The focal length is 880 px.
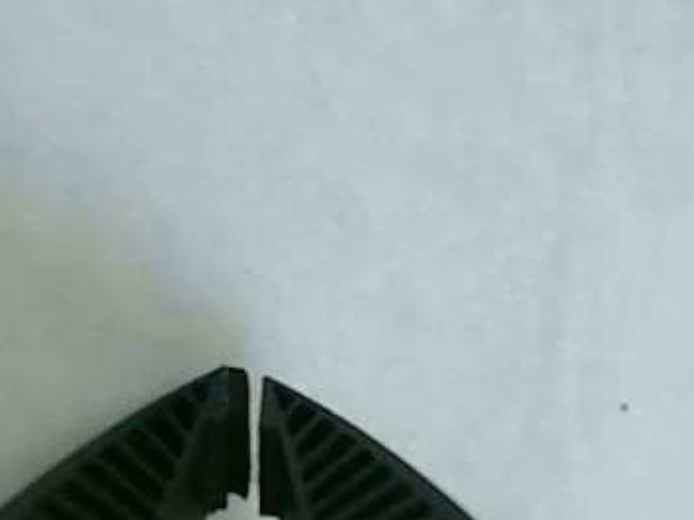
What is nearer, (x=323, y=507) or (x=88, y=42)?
(x=323, y=507)

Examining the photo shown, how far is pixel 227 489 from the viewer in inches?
4.85

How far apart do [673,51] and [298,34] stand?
5.9 cm

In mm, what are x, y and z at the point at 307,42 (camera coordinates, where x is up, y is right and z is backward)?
(32, -6, -131)

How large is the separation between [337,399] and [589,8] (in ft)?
0.234

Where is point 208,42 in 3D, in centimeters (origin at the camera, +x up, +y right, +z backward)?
(3.2, -2.0, -12.9)

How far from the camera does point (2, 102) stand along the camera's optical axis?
4.88 inches

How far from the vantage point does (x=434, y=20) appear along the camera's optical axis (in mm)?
135

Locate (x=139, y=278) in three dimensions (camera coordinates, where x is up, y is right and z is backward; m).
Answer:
(-0.003, -0.030, -0.128)

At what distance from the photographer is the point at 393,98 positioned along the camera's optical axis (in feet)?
0.439

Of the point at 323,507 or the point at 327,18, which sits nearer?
the point at 323,507

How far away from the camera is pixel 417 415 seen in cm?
13.5

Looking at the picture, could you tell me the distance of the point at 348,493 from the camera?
0.103 meters

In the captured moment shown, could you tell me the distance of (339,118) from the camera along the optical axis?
0.132m

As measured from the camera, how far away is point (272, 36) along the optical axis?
0.130 meters

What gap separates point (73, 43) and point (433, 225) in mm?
59

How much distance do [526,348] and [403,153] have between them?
36 mm

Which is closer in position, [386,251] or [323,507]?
[323,507]

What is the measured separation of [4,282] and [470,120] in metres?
0.073

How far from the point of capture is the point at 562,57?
138 millimetres
